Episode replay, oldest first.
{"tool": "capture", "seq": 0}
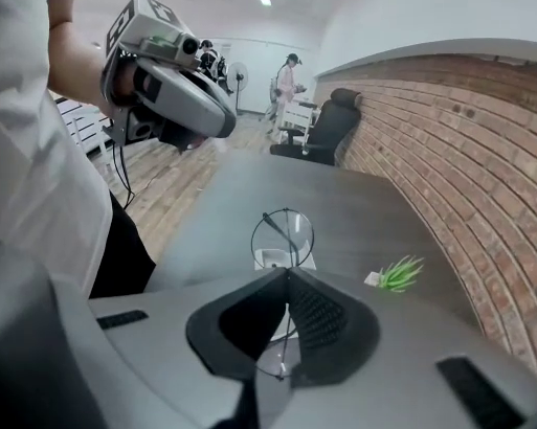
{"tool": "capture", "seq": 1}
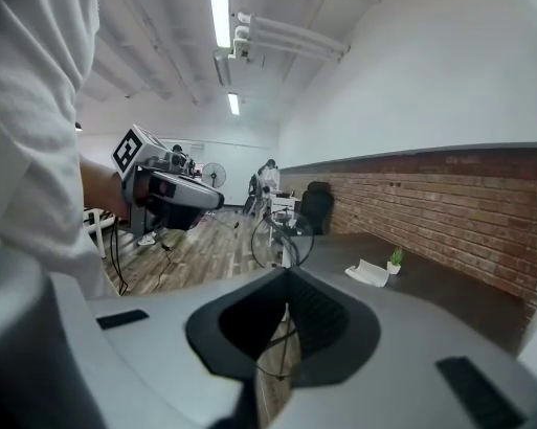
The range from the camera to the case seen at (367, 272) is 0.637 m.
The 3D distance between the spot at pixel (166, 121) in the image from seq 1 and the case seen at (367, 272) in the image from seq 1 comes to 6.695 m.
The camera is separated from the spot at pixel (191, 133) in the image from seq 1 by 4.826 m.
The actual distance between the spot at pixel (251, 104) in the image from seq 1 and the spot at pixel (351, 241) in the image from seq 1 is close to 4.648 m.
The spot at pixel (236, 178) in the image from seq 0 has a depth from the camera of 0.521 m.
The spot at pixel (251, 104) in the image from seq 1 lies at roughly 4.001 m from the camera.
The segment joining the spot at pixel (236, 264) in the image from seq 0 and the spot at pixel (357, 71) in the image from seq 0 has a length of 1.998 m.
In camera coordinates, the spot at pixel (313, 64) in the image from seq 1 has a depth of 1.892 m.
